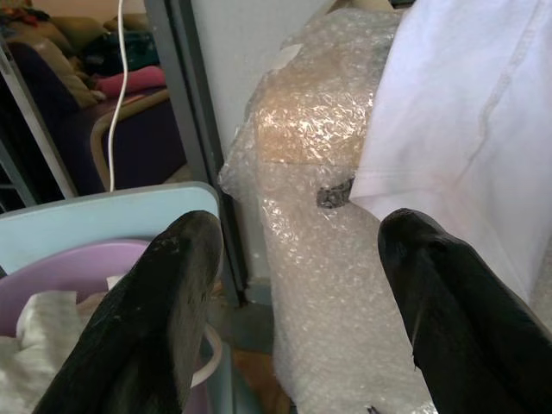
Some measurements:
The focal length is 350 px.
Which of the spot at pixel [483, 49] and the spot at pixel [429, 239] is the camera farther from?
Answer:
The spot at pixel [483, 49], it's more distant.
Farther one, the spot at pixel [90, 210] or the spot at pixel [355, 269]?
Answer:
That would be the spot at pixel [90, 210].
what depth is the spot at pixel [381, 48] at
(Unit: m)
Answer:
Around 0.249 metres.
